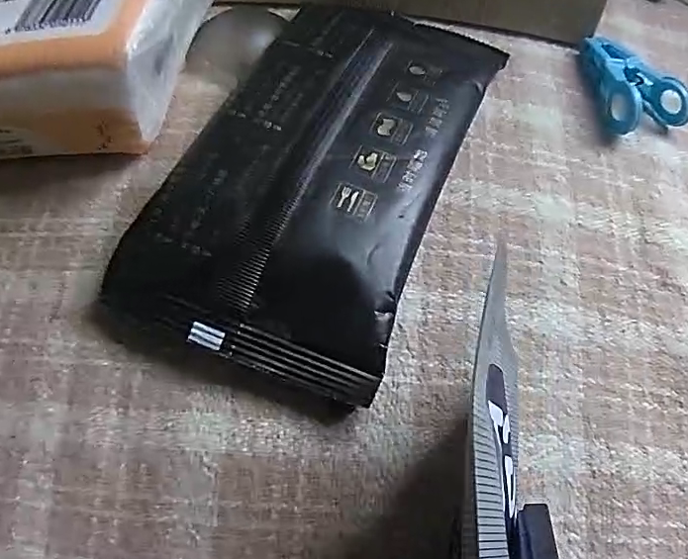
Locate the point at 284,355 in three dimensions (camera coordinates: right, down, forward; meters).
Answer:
(-0.016, 0.020, 0.164)

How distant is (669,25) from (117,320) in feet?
0.925

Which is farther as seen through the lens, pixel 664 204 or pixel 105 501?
pixel 664 204

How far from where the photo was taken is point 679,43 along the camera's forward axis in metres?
0.254

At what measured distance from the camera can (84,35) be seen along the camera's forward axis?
0.170m

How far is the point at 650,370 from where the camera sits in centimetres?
17.5

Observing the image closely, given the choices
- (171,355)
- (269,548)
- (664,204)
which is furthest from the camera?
(664,204)

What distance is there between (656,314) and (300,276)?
117 millimetres

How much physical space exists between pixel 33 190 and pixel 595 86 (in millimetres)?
222

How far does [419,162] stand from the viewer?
19.6cm

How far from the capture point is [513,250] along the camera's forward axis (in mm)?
194

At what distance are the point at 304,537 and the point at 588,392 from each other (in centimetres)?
9.5

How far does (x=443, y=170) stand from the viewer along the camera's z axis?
0.644 ft

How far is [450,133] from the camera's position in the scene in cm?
20.4

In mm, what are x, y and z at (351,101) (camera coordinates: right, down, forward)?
(1, -62, 208)

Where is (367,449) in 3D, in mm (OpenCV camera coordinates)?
(6, 47, 164)

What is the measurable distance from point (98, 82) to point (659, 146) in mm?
208

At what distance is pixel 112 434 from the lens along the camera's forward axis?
16.5cm

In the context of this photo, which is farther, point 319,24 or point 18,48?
point 319,24

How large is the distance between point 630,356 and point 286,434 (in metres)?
0.109

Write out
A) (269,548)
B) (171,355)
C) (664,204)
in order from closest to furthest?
(269,548), (171,355), (664,204)

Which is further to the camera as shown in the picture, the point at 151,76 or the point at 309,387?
the point at 151,76

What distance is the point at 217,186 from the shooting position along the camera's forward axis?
0.190 metres
